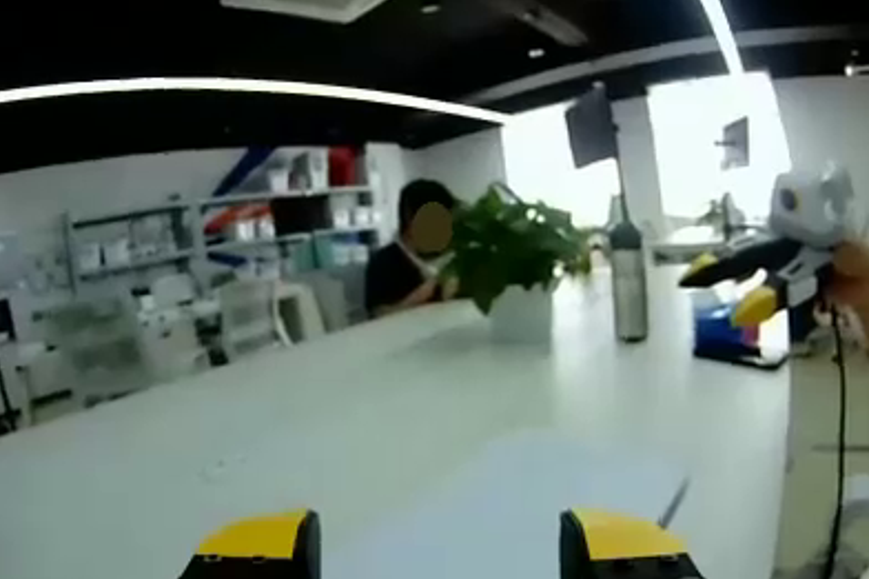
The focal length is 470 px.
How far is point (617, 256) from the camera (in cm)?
86.9
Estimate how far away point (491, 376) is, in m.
0.817
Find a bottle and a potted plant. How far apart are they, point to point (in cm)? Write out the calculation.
Bottle: at (626, 242), depth ~ 85.1 cm
Potted plant: at (513, 247), depth ~ 91.5 cm
Difference in the image plane ~ 21.6 cm
Depth difference = 91.5 - 85.1 = 6.4 cm
Straight-line distance = sqrt(difference in the image plane**2 + depth difference**2) = sqrt(21.6**2 + 6.4**2) = 22.5 cm
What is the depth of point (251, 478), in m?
0.527
